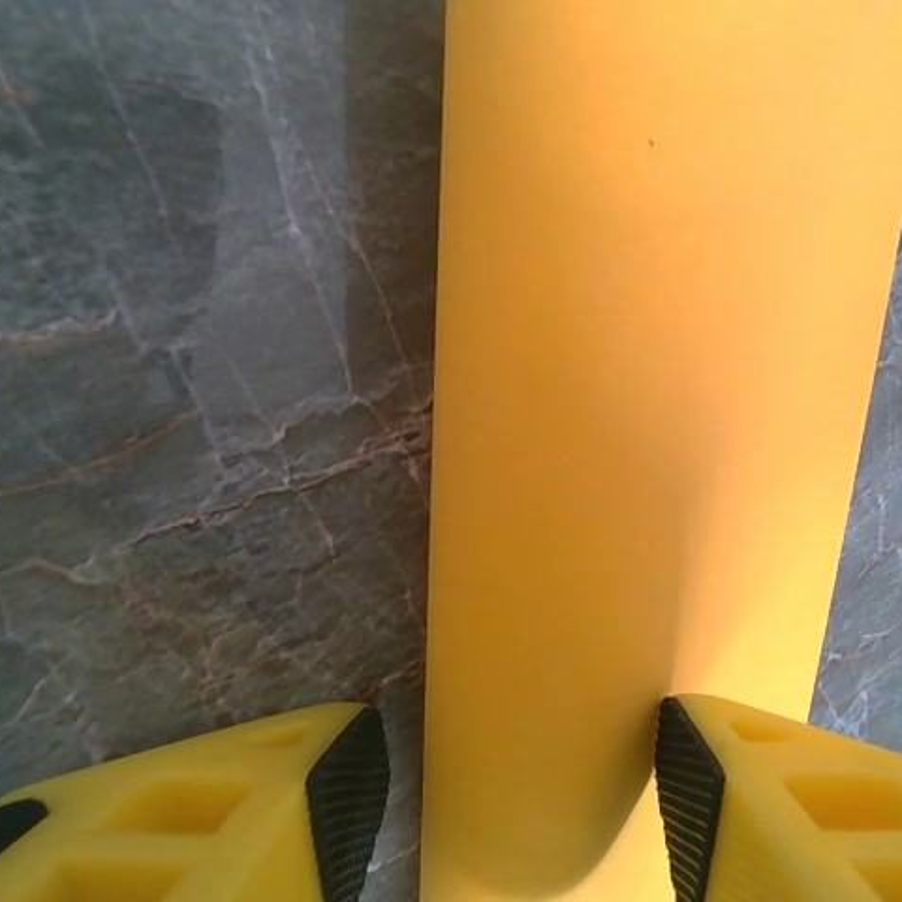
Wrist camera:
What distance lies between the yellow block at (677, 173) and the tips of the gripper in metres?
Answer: 0.070 m
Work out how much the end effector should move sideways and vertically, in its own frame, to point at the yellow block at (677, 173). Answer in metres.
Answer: 0.018 m to the right; 0.064 m up
